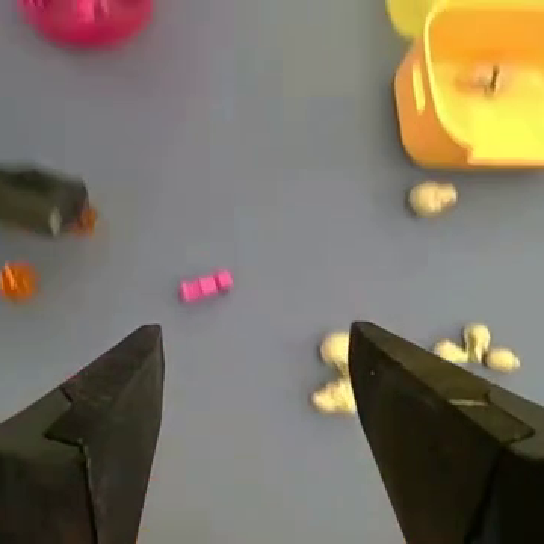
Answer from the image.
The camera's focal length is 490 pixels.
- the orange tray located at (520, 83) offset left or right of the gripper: right: 9.3 inches
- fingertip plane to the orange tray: 12.5 inches
